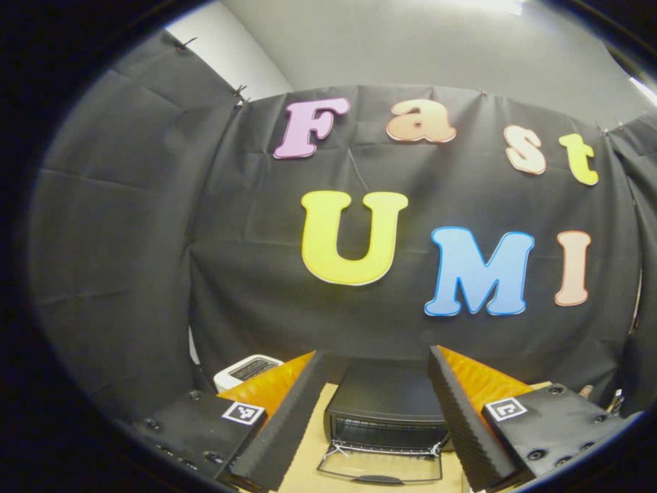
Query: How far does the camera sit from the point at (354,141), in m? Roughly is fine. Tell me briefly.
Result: Looking through the camera, the point at (354,141) is about 0.78 m away.
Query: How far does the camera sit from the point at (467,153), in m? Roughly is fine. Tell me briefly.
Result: Looking through the camera, the point at (467,153) is about 0.64 m away.
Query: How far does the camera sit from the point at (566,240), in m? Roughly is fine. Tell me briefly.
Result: Looking through the camera, the point at (566,240) is about 0.49 m away.
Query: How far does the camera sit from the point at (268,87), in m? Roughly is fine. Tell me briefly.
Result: Looking through the camera, the point at (268,87) is about 1.71 m away.
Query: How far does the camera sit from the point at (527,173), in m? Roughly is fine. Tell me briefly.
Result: Looking through the camera, the point at (527,173) is about 0.56 m away.
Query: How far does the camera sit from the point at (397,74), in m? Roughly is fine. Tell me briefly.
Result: Looking through the camera, the point at (397,74) is about 1.61 m away.
